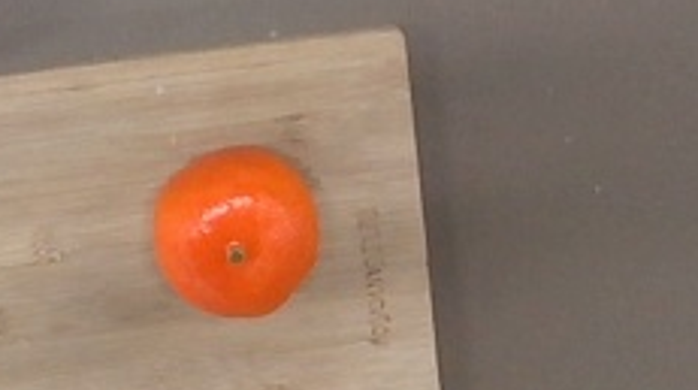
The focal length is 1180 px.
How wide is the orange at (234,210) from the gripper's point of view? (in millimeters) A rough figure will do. My estimate is 70 mm.
